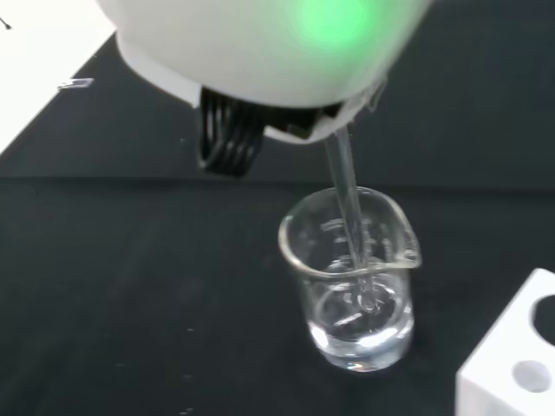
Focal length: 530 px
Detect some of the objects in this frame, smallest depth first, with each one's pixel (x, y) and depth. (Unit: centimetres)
- white rack with holes: [512, 371]; 22.4 cm
- glass beaker: [362, 320]; 32.2 cm
- small clear plastic piece: [84, 82]; 68.7 cm

